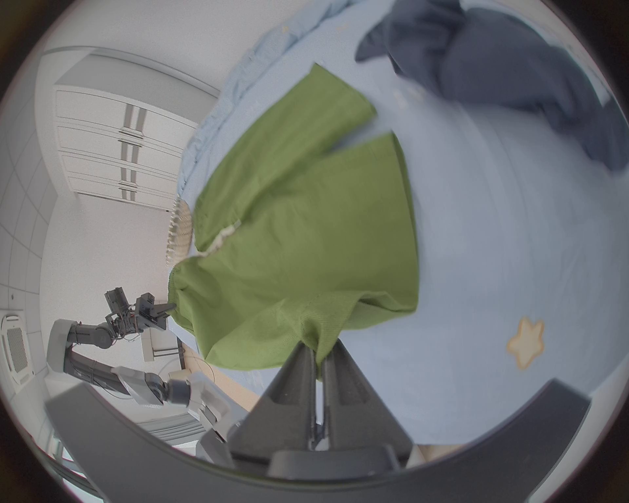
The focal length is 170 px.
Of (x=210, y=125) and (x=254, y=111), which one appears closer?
(x=254, y=111)

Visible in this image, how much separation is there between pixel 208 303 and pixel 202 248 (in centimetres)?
14.8

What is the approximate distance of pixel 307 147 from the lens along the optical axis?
0.574ft

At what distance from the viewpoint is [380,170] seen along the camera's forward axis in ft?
0.445

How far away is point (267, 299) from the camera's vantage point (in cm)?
21.1

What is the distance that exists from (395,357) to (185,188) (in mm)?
1271

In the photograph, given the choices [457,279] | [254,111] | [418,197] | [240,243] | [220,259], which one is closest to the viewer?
[457,279]

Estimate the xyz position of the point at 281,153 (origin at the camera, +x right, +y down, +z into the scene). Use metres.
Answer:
(-0.046, -0.139, 0.217)

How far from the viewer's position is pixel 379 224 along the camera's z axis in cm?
13.8

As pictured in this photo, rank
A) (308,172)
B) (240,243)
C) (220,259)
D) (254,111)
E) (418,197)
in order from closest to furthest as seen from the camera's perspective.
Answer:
(418,197) → (308,172) → (240,243) → (220,259) → (254,111)

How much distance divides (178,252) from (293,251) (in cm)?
53.8

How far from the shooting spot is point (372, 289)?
0.135 meters

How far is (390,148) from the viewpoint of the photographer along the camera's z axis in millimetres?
128

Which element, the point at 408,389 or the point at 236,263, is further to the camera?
the point at 236,263

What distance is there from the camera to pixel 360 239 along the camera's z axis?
14.8 centimetres

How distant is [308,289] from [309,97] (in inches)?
11.27

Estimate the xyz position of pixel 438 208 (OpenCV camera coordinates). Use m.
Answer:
(0.093, -0.033, 0.108)

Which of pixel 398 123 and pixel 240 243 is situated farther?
pixel 240 243

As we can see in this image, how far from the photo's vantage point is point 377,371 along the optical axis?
0.120 meters

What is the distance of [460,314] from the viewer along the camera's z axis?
0.298 ft

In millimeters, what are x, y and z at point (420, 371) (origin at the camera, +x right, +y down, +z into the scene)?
(81, 91, 99)

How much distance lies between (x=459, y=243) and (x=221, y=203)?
1.195 feet

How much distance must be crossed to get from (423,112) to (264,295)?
27.2 centimetres
